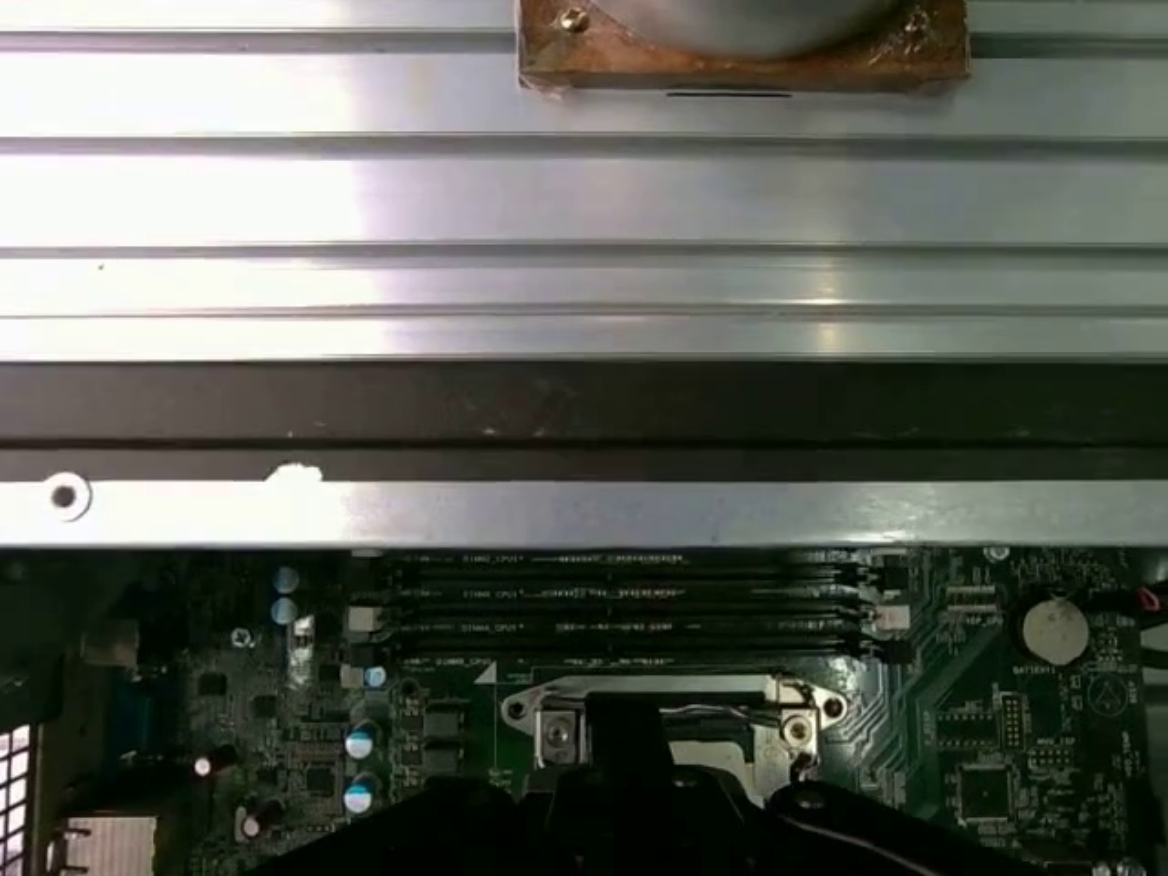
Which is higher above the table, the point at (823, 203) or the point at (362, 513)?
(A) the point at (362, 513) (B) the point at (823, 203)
(A) the point at (362, 513)
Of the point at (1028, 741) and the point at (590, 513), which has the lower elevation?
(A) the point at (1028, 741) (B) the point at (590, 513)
(A) the point at (1028, 741)
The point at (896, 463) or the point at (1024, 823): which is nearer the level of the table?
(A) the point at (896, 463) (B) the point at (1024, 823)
(B) the point at (1024, 823)
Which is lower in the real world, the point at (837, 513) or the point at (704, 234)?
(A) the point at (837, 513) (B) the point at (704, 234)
(B) the point at (704, 234)
